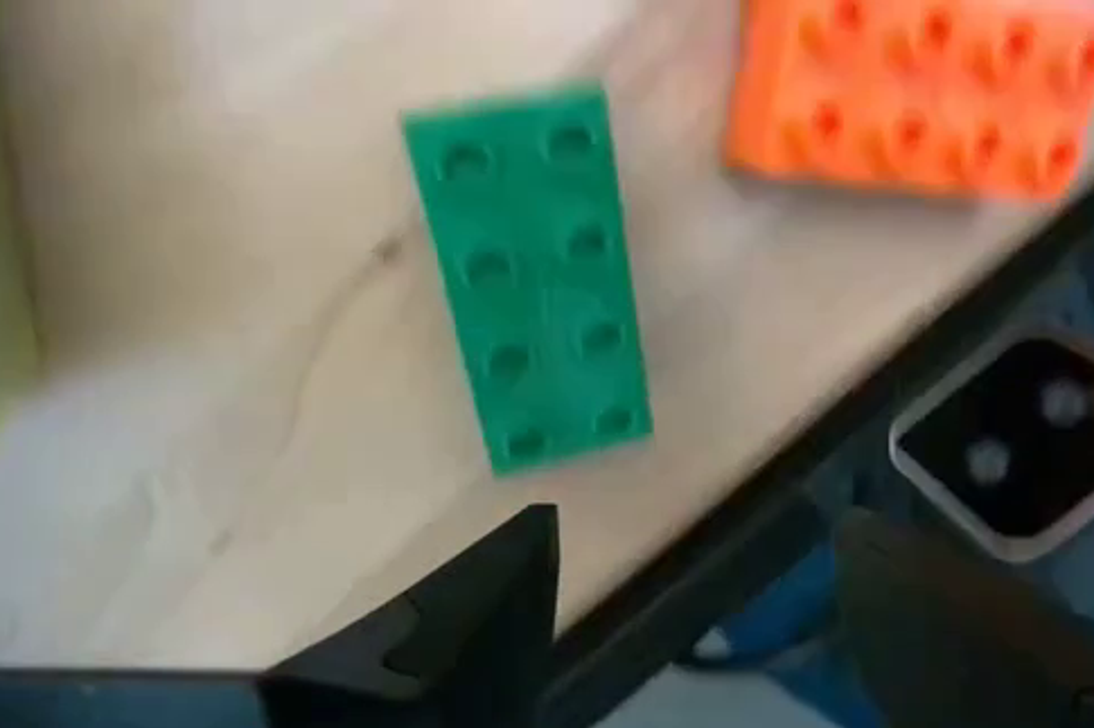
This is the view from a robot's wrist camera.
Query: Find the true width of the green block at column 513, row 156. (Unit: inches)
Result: Around 1.2 inches.
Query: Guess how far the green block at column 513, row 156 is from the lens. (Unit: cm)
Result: Around 11.4 centimeters.
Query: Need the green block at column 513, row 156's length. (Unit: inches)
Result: Around 2.5 inches.
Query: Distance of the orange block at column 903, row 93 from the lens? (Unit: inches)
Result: Around 4.8 inches.
